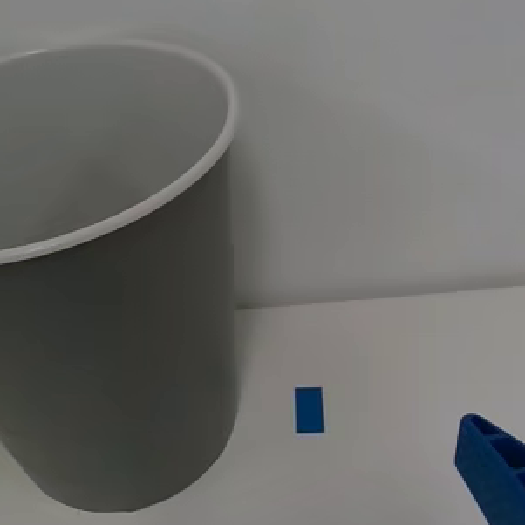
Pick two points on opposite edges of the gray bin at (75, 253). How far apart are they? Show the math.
True span ≈ 25.7 cm
Edge pixels: (26, 471), (29, 54)
Span in pixels = sqrt((29 - 26)^2 + (471 - 54)^2) = 417 px
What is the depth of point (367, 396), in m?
0.468
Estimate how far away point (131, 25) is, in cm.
41.3
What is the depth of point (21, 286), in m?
0.277
